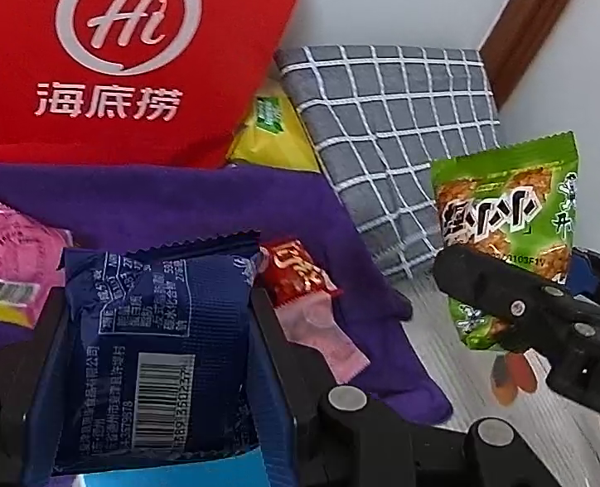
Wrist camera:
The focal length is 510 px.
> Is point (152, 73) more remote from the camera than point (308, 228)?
no
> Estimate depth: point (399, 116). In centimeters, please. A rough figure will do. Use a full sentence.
Point (399, 116) is at a depth of 52 centimetres.
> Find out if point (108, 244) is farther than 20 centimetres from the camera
yes
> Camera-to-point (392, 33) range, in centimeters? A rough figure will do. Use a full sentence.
Relative to the camera, point (392, 33) sits at a depth of 55 centimetres.
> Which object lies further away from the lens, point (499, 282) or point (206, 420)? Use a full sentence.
From the camera's viewpoint, the farther of point (499, 282) and point (206, 420) is point (499, 282).
